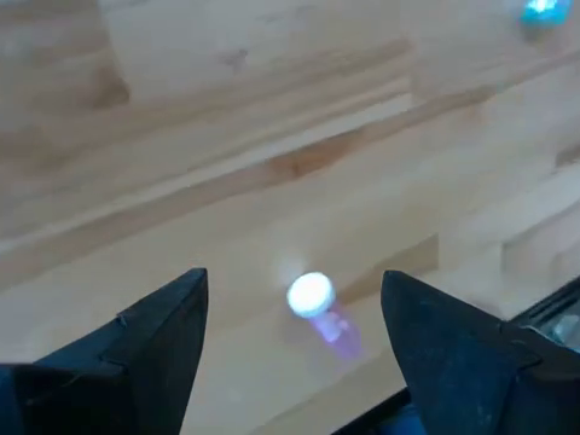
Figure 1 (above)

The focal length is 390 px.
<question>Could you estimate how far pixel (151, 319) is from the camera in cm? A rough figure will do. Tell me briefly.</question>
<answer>Looks like 7cm.</answer>
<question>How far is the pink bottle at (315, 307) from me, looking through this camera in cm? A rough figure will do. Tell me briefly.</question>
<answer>Approximately 25cm.</answer>
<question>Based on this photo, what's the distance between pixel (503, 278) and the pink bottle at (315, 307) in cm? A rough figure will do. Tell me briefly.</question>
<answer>19cm or so.</answer>
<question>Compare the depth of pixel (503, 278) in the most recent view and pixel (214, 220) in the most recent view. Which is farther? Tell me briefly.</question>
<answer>Pixel (503, 278) in the most recent view is the more distant one.</answer>
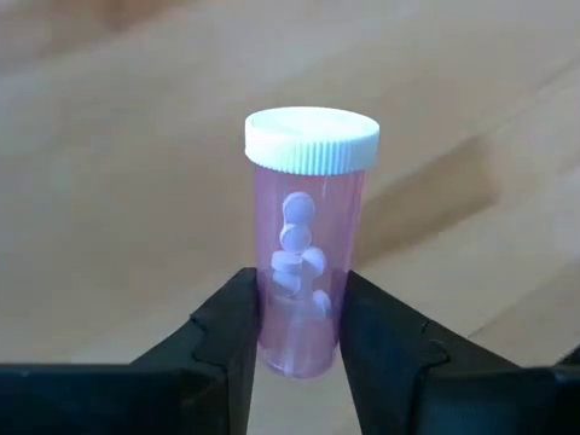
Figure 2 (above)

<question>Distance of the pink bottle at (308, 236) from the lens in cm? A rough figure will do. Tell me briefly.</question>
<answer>It's about 8cm away.</answer>
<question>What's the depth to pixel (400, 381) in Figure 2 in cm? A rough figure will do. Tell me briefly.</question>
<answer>It's about 7cm away.</answer>
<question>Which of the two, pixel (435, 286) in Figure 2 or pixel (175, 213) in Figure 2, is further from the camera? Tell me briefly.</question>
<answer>Pixel (435, 286) in Figure 2 is farther.</answer>
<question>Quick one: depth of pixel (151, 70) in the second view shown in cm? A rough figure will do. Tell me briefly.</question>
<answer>Roughly 11cm.</answer>
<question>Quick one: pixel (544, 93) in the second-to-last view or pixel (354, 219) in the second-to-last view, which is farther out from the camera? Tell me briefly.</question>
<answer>That's pixel (544, 93) in the second-to-last view.</answer>
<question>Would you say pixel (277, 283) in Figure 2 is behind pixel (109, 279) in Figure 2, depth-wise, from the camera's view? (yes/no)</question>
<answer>No</answer>
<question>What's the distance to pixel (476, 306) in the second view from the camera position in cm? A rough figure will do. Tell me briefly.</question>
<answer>Somewhere near 18cm.</answer>
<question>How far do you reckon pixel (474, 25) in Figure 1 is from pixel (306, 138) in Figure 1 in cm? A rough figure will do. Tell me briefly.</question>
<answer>Somewhere around 12cm.</answer>
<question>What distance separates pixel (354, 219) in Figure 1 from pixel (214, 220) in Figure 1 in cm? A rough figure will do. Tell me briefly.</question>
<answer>Close to 9cm.</answer>
